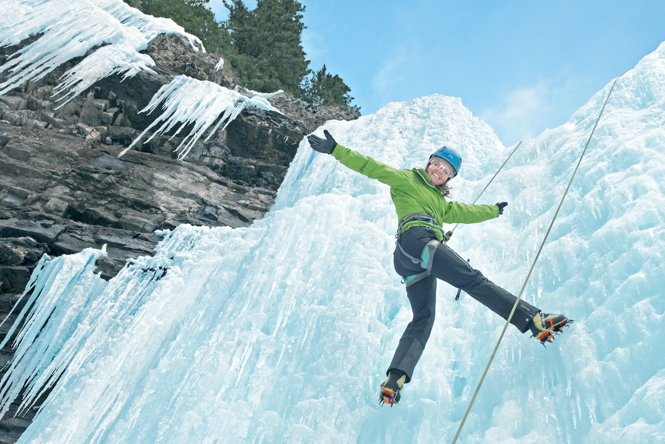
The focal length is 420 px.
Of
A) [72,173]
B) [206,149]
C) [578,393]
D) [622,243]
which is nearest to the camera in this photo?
[578,393]

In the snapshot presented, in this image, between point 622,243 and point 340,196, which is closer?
point 622,243

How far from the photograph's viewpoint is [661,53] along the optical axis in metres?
5.00

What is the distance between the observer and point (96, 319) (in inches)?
169

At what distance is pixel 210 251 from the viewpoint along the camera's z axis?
4.93 m

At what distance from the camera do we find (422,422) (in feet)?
9.41

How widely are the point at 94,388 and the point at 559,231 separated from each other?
4.34 metres

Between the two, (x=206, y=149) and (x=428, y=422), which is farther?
(x=206, y=149)

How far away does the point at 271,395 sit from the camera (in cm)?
319

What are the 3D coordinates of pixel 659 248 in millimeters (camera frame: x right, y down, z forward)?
(2284, 181, 2951)

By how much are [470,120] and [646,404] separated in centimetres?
565

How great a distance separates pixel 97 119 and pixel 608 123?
303 inches

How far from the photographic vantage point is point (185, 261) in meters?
4.83

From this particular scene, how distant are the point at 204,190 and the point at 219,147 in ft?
3.92

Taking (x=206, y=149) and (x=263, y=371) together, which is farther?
(x=206, y=149)

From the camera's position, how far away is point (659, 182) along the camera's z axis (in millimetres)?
3444

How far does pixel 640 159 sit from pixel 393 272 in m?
2.44

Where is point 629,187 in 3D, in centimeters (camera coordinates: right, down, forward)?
(251, -30, 356)

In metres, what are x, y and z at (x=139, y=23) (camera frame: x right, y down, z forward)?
(-4.38, -4.50, 9.45)

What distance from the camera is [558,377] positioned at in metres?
2.78

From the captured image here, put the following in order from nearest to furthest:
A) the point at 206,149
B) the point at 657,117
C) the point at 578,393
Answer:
the point at 578,393 < the point at 657,117 < the point at 206,149

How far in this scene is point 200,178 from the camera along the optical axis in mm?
7159

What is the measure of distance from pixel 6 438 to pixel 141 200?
3.40m
